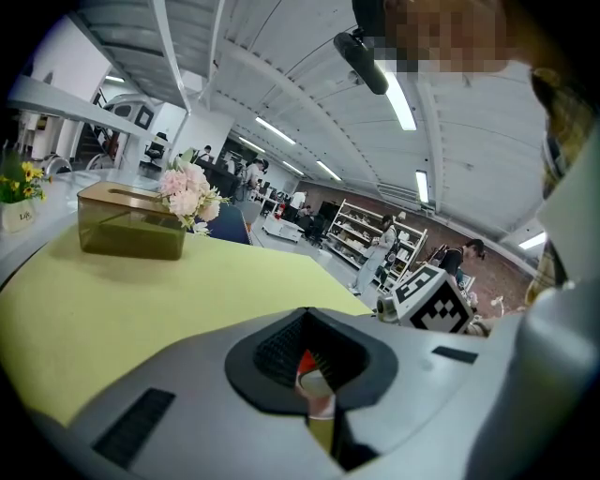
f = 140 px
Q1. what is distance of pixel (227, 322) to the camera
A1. The camera sees pixel (227, 322) at a depth of 18 centimetres.

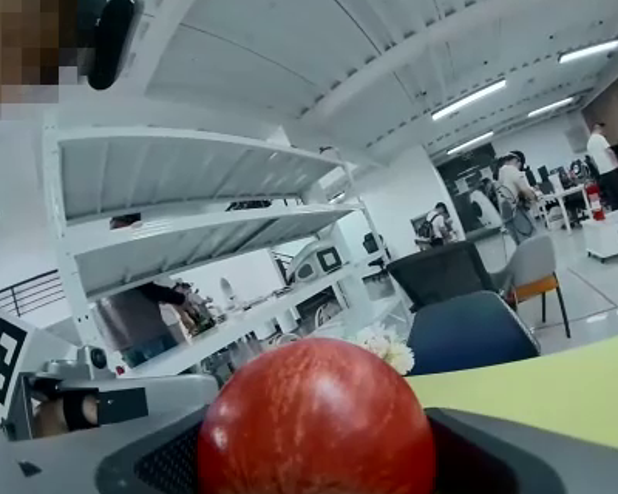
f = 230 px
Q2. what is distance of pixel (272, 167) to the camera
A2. The camera sees pixel (272, 167) at a depth of 162 centimetres.

